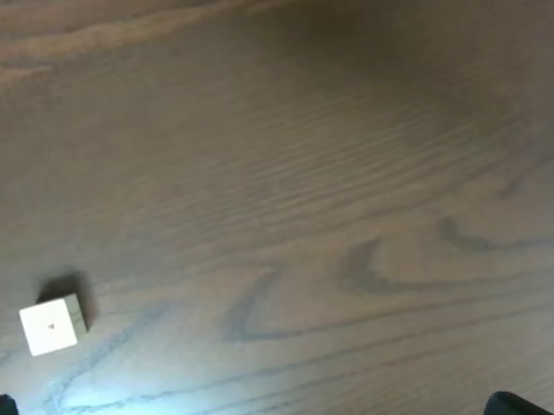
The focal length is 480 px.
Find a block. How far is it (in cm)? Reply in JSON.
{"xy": [52, 318], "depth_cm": 30.2}
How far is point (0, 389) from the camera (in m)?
0.331
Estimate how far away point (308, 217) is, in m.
0.342
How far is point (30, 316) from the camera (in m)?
0.301
